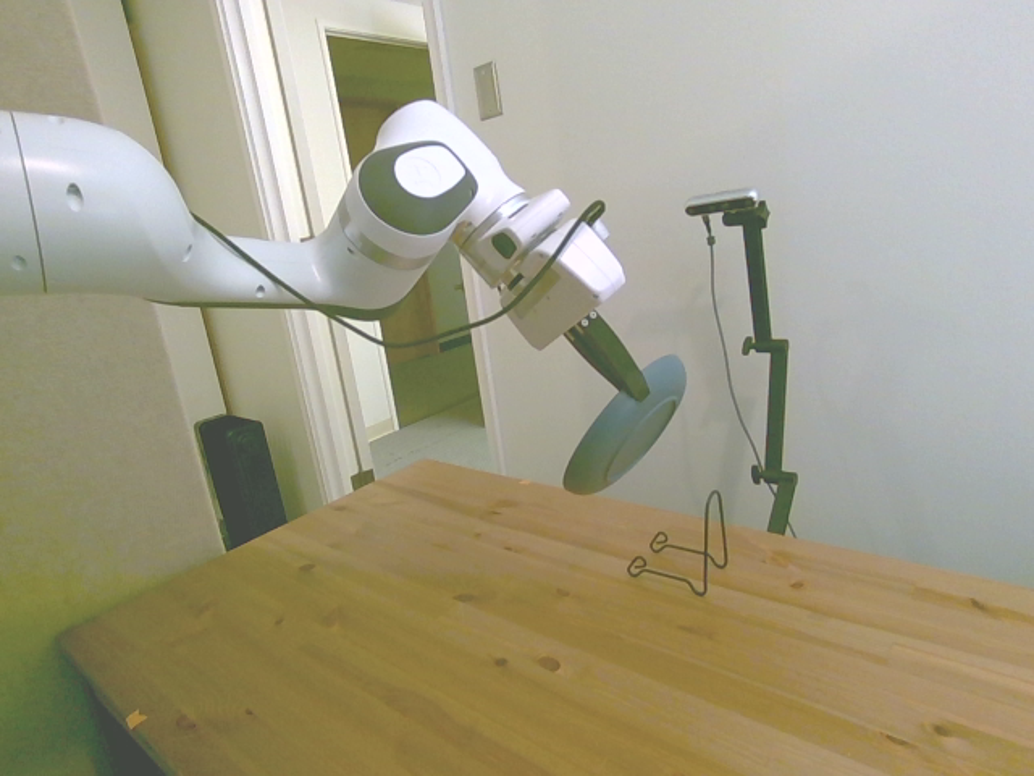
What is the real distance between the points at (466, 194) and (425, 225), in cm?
5.2
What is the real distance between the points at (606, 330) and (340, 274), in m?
0.252
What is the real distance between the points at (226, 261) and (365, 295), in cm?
11.9
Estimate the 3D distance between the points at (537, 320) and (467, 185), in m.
0.165
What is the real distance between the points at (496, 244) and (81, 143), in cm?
30.5
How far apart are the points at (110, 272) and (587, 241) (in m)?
0.345
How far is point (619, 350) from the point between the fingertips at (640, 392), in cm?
5.0
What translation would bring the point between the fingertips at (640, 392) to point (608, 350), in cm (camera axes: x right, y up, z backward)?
-3.5, 4.0, 2.1
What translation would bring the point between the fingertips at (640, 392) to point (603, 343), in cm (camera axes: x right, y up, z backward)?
-4.0, 4.6, 2.3
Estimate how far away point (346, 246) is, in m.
0.549
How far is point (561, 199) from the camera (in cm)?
54.6
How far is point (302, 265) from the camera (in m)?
0.574
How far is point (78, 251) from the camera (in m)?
0.380
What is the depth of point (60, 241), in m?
0.372
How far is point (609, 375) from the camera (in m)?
0.632
